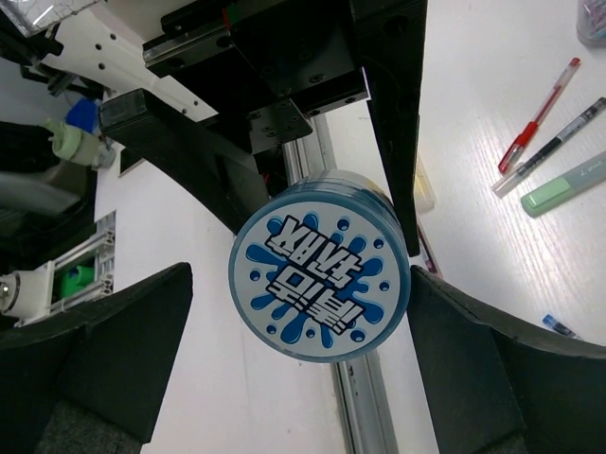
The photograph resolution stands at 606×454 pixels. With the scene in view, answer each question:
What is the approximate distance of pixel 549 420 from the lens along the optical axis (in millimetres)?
61

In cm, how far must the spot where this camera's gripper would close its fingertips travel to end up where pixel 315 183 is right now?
3.8

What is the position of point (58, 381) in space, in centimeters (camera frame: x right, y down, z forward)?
(-4.9, 3.1, 7.2)

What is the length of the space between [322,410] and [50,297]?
790 mm

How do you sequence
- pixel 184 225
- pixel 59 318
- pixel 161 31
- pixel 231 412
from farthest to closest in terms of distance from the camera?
pixel 184 225 > pixel 231 412 > pixel 161 31 > pixel 59 318

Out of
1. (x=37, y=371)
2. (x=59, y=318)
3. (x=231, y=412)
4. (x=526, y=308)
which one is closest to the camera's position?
(x=37, y=371)

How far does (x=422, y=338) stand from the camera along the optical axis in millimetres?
123

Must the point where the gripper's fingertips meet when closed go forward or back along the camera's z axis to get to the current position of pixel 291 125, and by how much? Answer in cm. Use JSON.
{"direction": "forward", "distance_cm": 4.2}

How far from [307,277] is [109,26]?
410mm

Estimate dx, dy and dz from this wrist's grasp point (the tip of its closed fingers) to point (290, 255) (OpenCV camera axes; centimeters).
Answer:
(-0.1, -0.8, -2.1)

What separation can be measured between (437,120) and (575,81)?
15.2 centimetres

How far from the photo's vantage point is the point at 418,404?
1.356ft

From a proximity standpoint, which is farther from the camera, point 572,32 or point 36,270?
point 36,270

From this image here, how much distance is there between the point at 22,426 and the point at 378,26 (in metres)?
0.13

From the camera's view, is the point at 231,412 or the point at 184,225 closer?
the point at 231,412

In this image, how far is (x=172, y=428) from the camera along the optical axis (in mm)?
606

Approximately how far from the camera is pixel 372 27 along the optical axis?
112 millimetres

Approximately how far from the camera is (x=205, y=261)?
0.67 m

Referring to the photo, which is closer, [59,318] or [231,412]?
[59,318]

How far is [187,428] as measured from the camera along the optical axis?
1.934 ft

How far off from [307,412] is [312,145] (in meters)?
0.39

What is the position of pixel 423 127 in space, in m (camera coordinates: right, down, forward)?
(0.151, -0.131, 0.498)

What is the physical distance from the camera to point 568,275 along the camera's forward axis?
0.37 meters

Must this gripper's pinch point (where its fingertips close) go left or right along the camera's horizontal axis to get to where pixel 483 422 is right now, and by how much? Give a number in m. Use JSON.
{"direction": "right", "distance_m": 0.043}

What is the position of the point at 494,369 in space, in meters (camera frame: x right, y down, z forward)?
(0.037, 0.030, 0.075)

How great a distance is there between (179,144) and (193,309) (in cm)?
56.4

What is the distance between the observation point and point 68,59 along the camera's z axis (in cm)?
38.1
